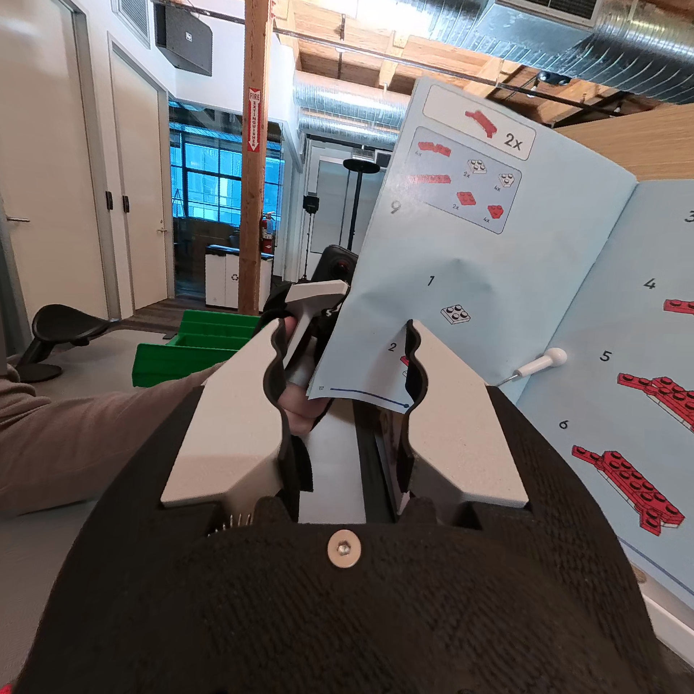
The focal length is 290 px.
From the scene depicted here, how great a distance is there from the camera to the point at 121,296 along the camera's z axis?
9.552 ft

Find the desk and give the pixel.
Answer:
(94, 349)

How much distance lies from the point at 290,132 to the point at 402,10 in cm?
243.8

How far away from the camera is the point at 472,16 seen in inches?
74.54

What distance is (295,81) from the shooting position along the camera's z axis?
365.4 cm

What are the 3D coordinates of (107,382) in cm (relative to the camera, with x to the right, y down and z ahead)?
(-40.9, 6.1, 49.8)

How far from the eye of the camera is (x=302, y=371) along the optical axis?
0.705 ft

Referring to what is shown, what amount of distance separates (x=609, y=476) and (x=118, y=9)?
4.129 metres

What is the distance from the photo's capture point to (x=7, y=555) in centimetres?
24.1

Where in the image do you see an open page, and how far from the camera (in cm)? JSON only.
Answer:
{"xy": [450, 262], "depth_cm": 14.2}

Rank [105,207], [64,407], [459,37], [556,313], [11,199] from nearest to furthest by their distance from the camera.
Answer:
1. [556,313]
2. [64,407]
3. [11,199]
4. [459,37]
5. [105,207]

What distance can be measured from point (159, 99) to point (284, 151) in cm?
166.8

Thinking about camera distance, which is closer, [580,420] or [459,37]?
[580,420]

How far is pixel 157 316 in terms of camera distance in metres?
3.208

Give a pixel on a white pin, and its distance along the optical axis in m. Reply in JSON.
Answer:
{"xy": [540, 366], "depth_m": 0.162}

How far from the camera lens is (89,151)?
2410mm

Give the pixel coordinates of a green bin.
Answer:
[202, 345]

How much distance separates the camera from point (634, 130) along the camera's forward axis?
0.539ft

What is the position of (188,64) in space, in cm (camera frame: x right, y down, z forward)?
(-174.8, -311.5, 321.1)

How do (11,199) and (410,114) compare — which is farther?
(11,199)

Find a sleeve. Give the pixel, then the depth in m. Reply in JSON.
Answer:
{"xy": [75, 432], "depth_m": 0.268}

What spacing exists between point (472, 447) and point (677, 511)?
10.4cm
